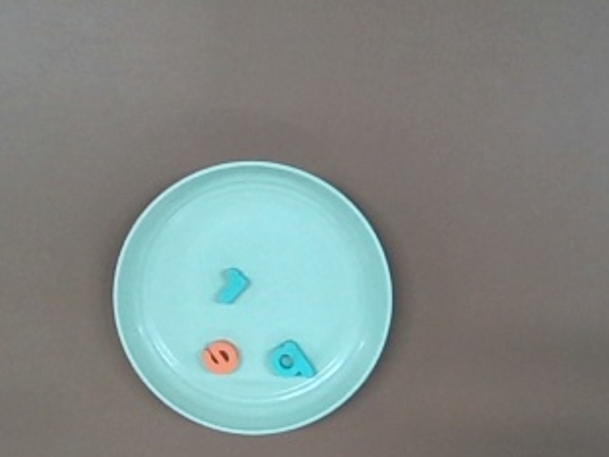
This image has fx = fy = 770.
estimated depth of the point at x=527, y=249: 56.1 cm.
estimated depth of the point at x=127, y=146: 55.9 cm.
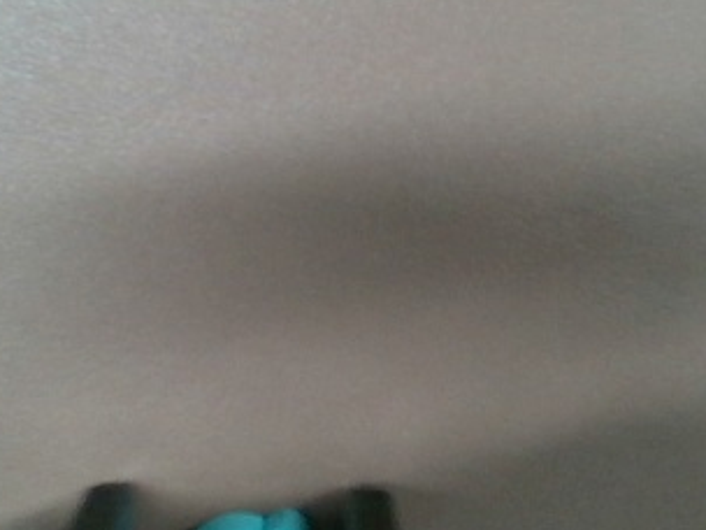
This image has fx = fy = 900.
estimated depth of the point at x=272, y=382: 15.6 cm.
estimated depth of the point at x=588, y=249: 15.6 cm.
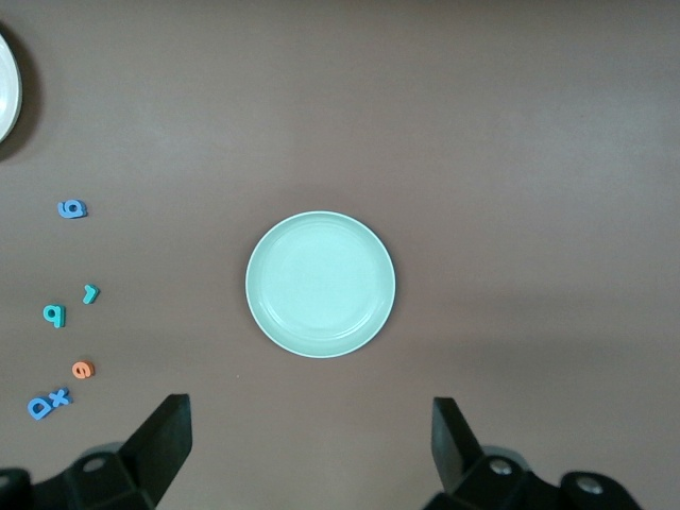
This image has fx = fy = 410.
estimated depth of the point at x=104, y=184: 56.1 cm.
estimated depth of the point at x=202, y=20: 53.0 cm.
